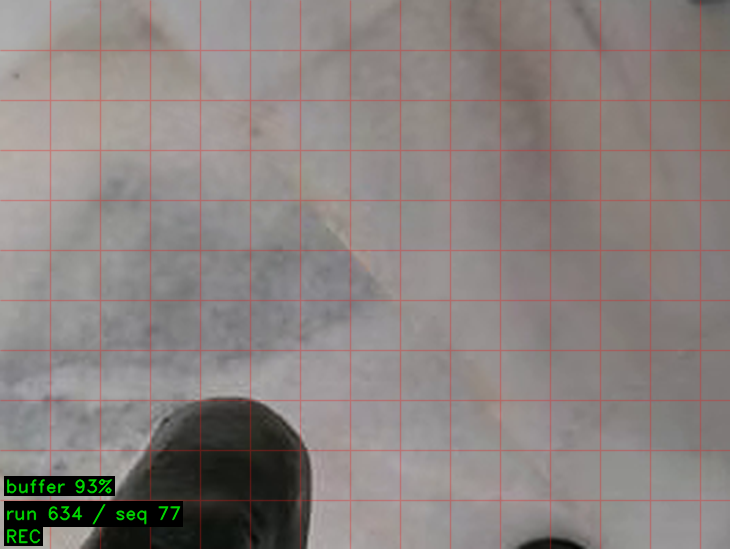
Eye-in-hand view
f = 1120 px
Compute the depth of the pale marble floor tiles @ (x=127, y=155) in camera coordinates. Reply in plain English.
About 70.9 centimeters.
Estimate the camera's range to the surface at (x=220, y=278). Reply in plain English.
It's roughly 69.1 centimeters from the lens.
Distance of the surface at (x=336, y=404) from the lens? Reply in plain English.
The depth is 67.2 centimeters.
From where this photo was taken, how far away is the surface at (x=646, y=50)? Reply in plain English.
Estimated at 69.3 centimeters.
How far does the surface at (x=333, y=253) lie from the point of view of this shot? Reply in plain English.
The surface at (x=333, y=253) sits about 68.7 centimeters away.
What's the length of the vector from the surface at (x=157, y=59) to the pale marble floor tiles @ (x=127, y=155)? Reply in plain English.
About 6.1 centimeters, straight-line.
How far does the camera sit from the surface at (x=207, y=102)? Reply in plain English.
The camera is 71.0 centimeters from the surface at (x=207, y=102).
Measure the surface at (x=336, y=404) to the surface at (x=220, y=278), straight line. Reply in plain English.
My estimate is 10.2 centimeters.
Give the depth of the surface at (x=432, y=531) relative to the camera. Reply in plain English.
Roughly 65.4 centimeters.
